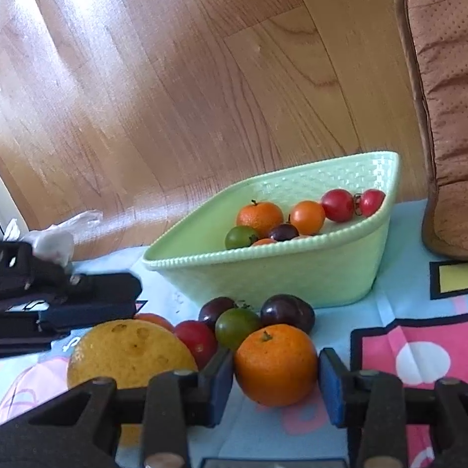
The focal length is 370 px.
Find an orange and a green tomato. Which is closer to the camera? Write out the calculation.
Orange: at (275, 361), depth ≈ 12.7 cm
Green tomato: at (236, 323), depth ≈ 19.8 cm
Comparison: 12.7 < 19.8
Closer to the camera: orange
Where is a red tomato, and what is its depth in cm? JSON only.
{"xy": [195, 335], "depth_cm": 19.8}
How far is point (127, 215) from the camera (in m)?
0.508
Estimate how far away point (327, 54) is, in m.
0.300
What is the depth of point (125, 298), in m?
0.187
